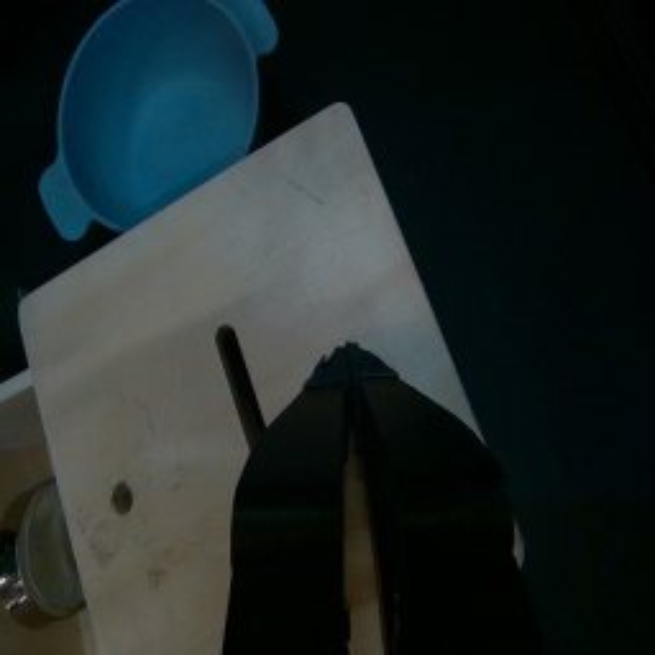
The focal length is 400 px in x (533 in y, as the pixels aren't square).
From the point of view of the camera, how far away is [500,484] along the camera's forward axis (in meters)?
0.073

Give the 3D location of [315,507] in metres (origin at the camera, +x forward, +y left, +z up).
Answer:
(0.071, 0.002, -0.024)

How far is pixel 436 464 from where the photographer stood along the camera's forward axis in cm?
7.8

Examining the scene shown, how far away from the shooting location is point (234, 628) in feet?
0.213

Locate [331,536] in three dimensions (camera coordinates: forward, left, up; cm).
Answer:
(7.0, -0.1, -2.7)

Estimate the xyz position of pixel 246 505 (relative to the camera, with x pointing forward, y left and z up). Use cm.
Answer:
(7.1, 1.4, -2.4)

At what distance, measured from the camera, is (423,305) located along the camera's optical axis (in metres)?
0.141

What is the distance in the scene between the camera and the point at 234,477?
0.458 feet

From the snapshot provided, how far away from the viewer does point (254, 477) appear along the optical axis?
76 millimetres

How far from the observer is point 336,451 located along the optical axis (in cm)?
8.4

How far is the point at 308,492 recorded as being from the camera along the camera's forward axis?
0.073 m

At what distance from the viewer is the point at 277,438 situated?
88 mm
